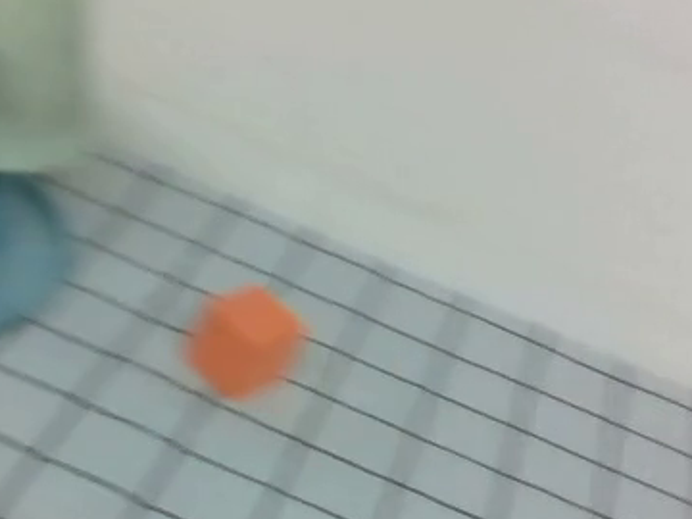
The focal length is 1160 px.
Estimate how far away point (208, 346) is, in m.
0.533
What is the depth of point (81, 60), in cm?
51.5
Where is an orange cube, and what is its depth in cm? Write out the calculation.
Position in the image: (245, 343)
Edge pixels: (207, 380), (283, 304)
Span in the image = sqrt((283 - 207)**2 + (380 - 304)**2) = 107 px
Physical span ~ 5.0 cm
Distance = focal length * physical span / span in the image = 1160 * 5.0 / 107 = 54.2 cm
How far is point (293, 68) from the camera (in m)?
0.620
